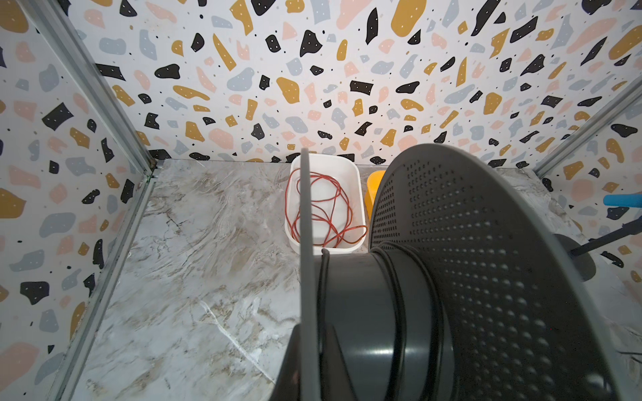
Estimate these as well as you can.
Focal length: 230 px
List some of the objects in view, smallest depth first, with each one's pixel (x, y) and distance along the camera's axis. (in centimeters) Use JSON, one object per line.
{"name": "red cable", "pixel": [333, 234], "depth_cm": 50.9}
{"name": "white plastic bin", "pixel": [344, 171], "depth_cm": 57.0}

